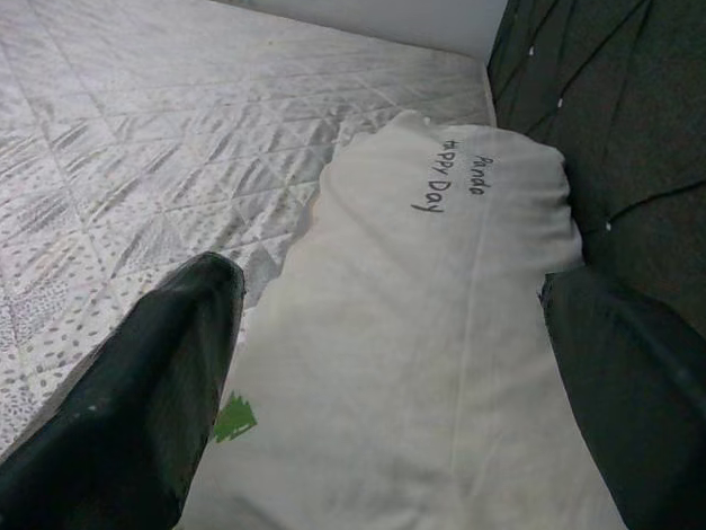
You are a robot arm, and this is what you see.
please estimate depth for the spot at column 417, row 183 ~0.474 m.
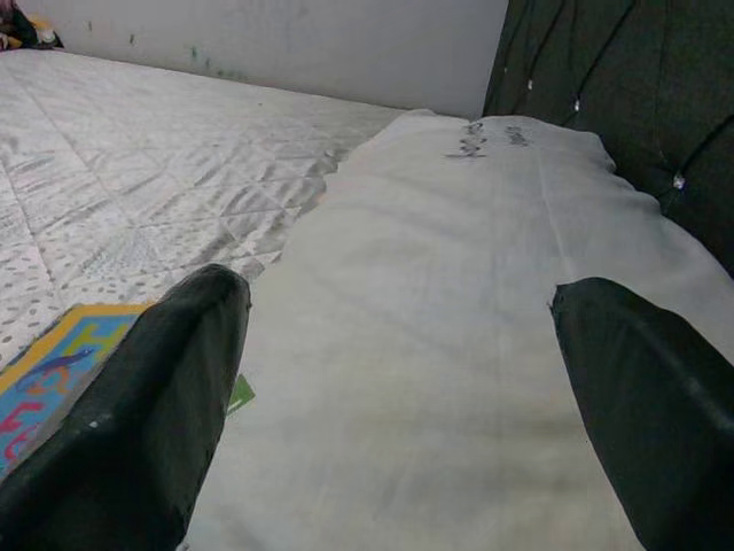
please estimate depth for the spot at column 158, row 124 ~0.876 m.
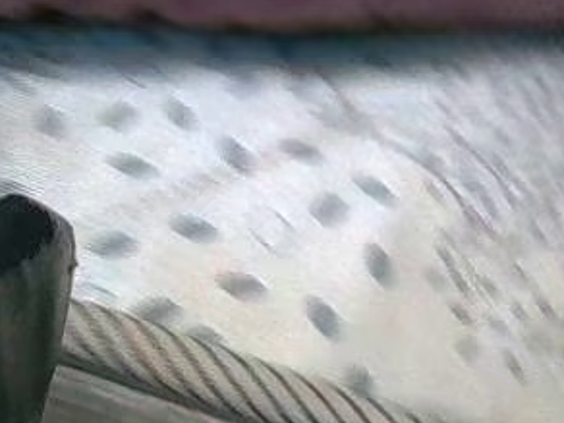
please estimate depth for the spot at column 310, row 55 ~0.188 m.
